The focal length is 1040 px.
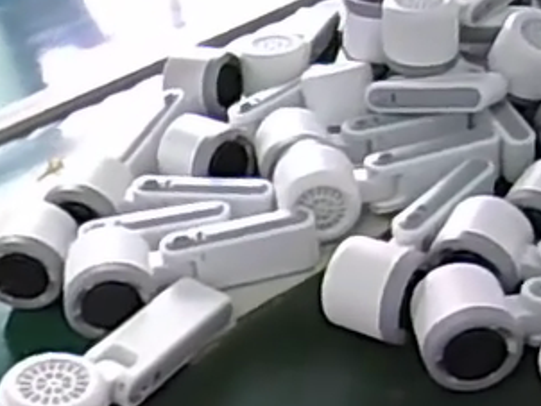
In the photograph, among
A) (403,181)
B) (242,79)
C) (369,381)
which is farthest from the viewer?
(242,79)

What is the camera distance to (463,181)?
709 millimetres

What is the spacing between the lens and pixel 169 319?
0.657m

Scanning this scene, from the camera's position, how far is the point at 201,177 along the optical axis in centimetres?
76.6

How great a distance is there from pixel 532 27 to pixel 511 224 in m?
0.183

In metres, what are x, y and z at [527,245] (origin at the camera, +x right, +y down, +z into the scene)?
(0.162, 0.027, 0.644)

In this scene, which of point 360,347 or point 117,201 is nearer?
point 360,347

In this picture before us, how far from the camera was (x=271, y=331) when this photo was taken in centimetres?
66.7

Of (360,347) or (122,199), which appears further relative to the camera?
(122,199)

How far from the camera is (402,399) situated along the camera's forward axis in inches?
24.24

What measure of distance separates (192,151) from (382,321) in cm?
22.3

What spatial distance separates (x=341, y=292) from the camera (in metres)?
0.638

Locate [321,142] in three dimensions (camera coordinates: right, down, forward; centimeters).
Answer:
(3.8, -4.5, 76.9)

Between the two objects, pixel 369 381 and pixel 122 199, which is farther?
pixel 122 199

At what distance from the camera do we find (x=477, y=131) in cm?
78.2

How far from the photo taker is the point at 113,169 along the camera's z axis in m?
0.780

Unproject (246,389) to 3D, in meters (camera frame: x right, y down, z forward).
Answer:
(-0.014, 0.112, 0.639)

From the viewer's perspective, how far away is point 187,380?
65.3cm

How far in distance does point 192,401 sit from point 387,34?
0.324m

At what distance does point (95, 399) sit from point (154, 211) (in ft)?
0.585

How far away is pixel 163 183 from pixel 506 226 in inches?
9.83

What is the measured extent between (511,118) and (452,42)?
0.263 ft

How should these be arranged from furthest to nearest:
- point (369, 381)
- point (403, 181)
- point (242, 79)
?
point (242, 79), point (403, 181), point (369, 381)
